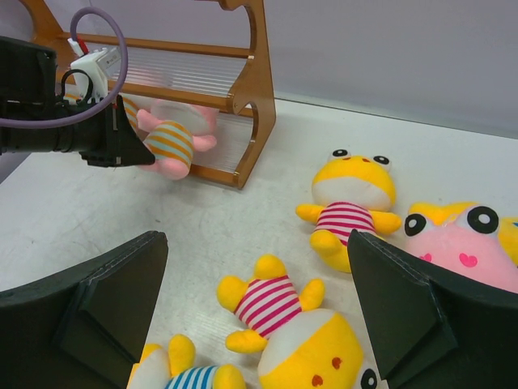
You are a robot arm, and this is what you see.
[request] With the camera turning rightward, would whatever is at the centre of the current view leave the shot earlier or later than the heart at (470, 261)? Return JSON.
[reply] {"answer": "earlier"}
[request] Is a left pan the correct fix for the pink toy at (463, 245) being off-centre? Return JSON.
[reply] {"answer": "no"}
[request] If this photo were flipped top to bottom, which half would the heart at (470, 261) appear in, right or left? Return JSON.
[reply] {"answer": "right"}
